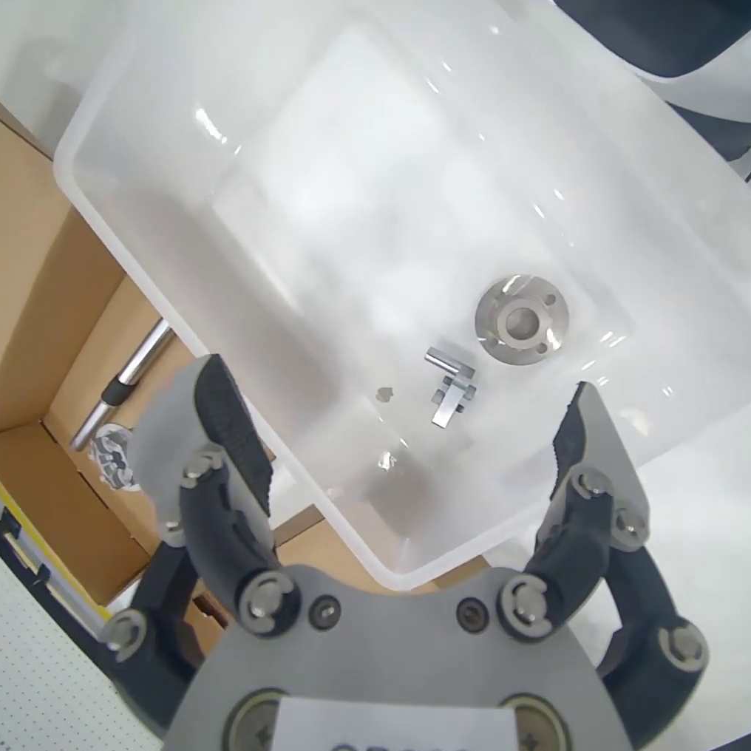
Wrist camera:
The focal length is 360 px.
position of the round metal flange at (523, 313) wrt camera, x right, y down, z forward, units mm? (89, -35, 218)
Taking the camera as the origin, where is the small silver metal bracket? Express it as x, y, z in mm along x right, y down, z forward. (53, 13, 240)
